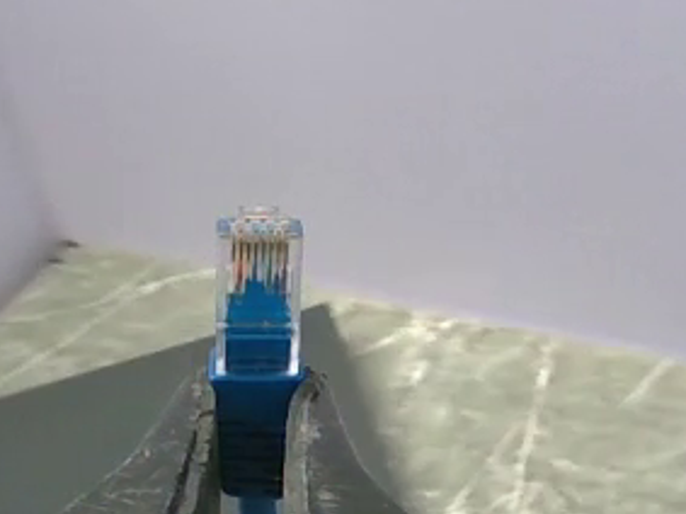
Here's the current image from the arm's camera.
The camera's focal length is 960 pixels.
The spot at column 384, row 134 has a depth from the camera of 76.7 centimetres.
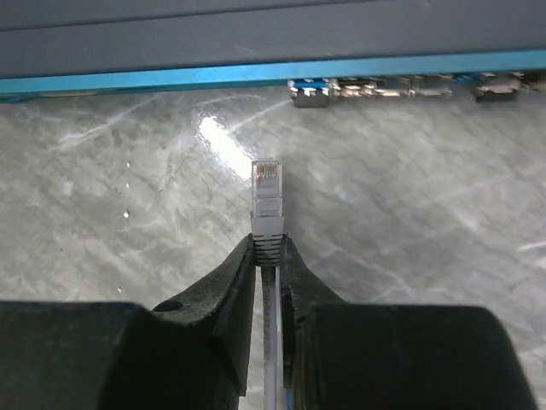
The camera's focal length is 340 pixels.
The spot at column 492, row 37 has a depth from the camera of 9.4 centimetres.
